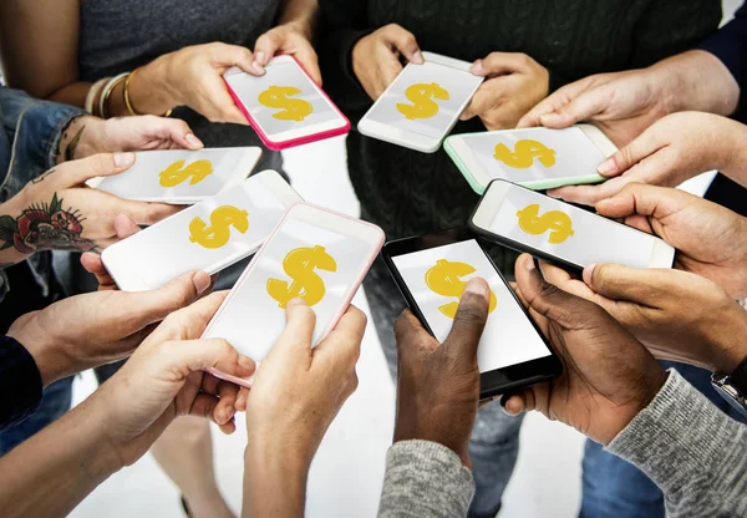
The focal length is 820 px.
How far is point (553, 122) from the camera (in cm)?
61.1
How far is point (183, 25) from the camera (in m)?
0.621
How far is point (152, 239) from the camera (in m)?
0.536
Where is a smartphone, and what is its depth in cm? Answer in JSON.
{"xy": [562, 232], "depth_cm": 54.8}
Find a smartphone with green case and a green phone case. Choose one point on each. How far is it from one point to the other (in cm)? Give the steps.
Smartphone with green case: pixel (530, 156), depth ≈ 59.7 cm
Green phone case: pixel (527, 184), depth ≈ 57.7 cm
Offset in the image plane ≈ 2.4 cm
Depth offset = 59.7 - 57.7 = 2.0 cm
Straight-line distance = √(offset in the image plane² + depth offset²) = √(2.4² + 2.0²) = 3.1 cm
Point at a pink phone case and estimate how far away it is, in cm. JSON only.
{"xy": [338, 314], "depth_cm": 49.4}
